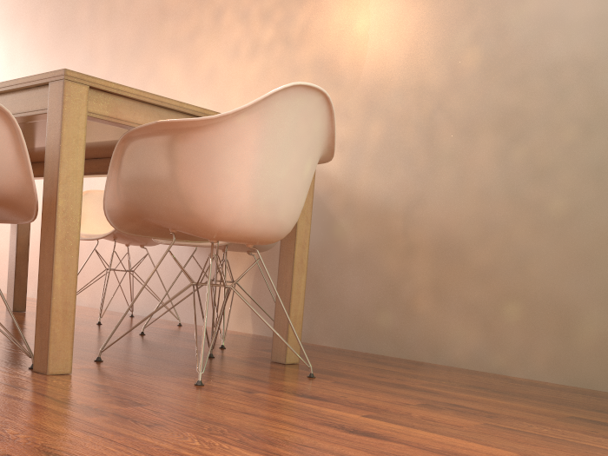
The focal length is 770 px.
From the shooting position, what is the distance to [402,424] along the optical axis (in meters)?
1.75

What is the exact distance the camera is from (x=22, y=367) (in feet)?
6.95

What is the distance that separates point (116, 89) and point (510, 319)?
1728 mm

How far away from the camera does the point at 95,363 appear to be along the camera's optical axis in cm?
233

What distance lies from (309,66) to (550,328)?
5.74 feet

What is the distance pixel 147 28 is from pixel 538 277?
2908 millimetres

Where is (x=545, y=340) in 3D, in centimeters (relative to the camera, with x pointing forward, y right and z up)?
(290, 92, -43)

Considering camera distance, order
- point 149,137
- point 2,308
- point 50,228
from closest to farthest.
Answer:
point 50,228 < point 149,137 < point 2,308

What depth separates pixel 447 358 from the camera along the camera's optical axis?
10.4ft

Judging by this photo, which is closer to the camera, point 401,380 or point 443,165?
point 401,380

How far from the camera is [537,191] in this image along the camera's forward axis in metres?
3.00

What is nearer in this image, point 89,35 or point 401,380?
point 401,380

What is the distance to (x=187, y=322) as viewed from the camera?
4.28 meters

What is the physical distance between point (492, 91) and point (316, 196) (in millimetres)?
969

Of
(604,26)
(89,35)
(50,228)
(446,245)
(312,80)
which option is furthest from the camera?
(89,35)

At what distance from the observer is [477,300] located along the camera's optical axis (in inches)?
123

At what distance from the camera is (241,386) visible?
83.8 inches

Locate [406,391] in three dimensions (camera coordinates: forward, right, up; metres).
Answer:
(2.31, 0.32, -0.50)

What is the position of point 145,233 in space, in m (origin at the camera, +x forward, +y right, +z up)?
(2.53, -0.52, -0.02)

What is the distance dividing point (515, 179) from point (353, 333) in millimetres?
1002

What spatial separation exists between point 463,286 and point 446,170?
49 centimetres

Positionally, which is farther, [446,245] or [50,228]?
[446,245]

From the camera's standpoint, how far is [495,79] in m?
3.18
